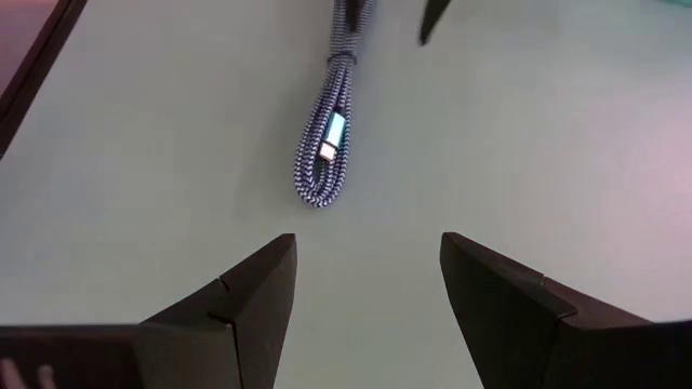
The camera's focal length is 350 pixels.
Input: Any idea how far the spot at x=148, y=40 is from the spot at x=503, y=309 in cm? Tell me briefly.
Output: Straight line: 22.9 cm.
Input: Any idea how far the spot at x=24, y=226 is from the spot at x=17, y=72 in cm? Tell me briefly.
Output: Straight line: 9.6 cm.
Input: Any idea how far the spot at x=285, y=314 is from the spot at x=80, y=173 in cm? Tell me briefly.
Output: Straight line: 15.4 cm.
